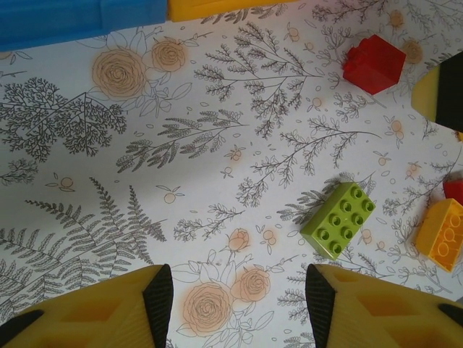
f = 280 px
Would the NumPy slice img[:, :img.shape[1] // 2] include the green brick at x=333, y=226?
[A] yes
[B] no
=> [B]
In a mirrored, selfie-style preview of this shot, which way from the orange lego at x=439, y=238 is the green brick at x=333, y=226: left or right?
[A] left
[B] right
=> [B]
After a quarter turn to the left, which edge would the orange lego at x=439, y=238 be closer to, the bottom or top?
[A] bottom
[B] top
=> [B]
